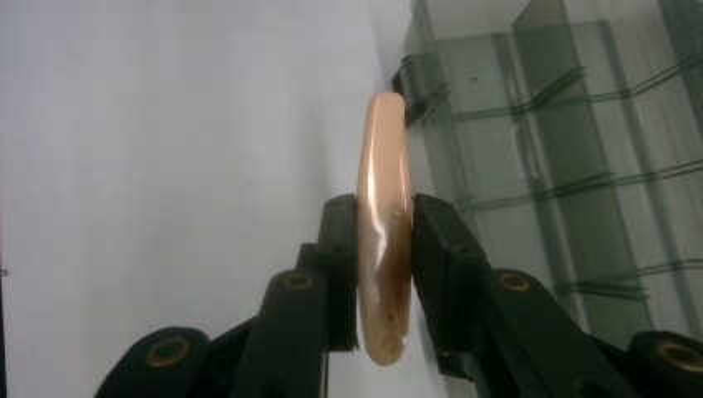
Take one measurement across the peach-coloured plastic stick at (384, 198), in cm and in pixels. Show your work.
Physical size ≈ 7.0 cm
Edge pixels: (382, 93), (388, 363)
Apparent size = √((388 - 382)² + (363 - 93)²) = 270 px
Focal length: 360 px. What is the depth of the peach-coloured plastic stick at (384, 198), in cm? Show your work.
Distance from the camera = focal length × physical size / apparent size = 360 × 7.0 / 270 = 9.3 cm
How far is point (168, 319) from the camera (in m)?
0.165
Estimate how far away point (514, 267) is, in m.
0.178
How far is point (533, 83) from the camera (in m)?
0.186
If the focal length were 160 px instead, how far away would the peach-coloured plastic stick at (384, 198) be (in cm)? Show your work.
Distance from the camera = focal length × physical size / apparent size = 160 × 7.0 / 270 = 4.1 cm
